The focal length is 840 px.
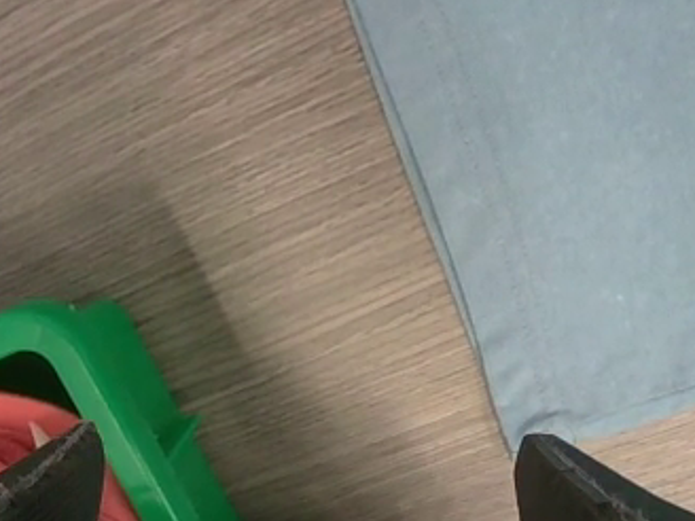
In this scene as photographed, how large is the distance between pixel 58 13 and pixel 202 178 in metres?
0.067

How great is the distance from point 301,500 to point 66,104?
0.521ft

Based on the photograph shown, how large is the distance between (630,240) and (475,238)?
1.87 inches

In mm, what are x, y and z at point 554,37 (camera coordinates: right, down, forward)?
(60, -64, 248)

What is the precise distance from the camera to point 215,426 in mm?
295

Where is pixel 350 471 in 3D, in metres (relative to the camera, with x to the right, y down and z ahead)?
(0.001, 0.076, 0.293)

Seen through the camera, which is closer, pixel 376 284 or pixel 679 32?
pixel 679 32

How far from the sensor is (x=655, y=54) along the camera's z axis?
24.6cm

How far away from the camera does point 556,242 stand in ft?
0.863

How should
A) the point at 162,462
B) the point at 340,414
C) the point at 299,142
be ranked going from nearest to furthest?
1. the point at 162,462
2. the point at 299,142
3. the point at 340,414

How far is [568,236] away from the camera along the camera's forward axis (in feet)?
0.859

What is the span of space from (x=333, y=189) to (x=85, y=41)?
0.295 feet

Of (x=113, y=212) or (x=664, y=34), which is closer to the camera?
(x=664, y=34)

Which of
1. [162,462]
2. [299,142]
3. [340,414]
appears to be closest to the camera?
[162,462]

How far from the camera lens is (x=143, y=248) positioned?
0.921 feet

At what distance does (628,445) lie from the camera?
0.913 ft

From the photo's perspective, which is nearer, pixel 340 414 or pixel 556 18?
pixel 556 18

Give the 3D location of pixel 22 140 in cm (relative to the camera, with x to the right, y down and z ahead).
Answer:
(-10.7, -3.9, 27.6)

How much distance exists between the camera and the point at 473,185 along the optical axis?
260 mm

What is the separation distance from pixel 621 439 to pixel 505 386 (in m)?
0.046

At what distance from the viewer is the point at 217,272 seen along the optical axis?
0.917 feet

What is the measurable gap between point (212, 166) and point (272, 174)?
0.064 ft

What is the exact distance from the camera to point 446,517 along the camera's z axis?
0.961 feet
